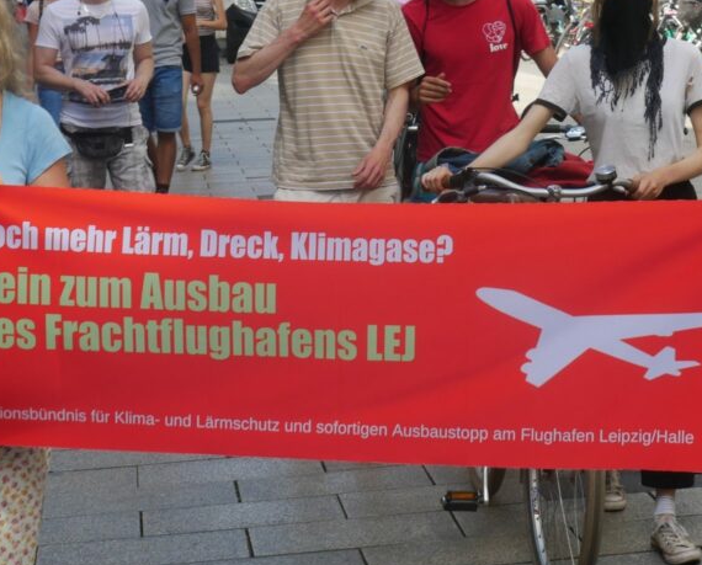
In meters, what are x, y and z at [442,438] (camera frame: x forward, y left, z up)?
(3.77, -0.20, -0.34)

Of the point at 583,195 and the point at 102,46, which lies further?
the point at 102,46

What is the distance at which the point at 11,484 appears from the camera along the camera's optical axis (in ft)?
11.5

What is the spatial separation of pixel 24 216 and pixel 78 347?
0.31 m

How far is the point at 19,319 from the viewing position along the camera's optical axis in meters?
3.67

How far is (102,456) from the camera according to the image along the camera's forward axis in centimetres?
626

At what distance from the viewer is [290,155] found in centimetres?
599

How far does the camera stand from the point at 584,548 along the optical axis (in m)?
4.33

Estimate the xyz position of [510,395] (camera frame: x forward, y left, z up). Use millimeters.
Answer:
(3764, -350, -248)

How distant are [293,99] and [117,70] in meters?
2.93

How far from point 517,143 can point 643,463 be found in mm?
1386

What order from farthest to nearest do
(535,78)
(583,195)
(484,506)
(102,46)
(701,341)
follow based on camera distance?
(535,78) → (102,46) → (484,506) → (583,195) → (701,341)

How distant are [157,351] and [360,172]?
2.28m

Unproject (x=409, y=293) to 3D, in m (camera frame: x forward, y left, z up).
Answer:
(3.73, -0.13, -0.02)

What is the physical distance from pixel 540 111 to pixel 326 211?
1.40 meters

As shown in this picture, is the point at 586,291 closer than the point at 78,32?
Yes

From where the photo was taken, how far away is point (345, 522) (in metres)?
5.34

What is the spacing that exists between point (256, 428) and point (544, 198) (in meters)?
1.20

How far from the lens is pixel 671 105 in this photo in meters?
4.92

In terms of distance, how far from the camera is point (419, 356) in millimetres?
3747

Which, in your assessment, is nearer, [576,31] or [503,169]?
[503,169]

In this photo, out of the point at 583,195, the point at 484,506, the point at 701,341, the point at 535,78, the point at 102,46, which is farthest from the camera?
the point at 535,78

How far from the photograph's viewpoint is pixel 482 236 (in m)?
3.74
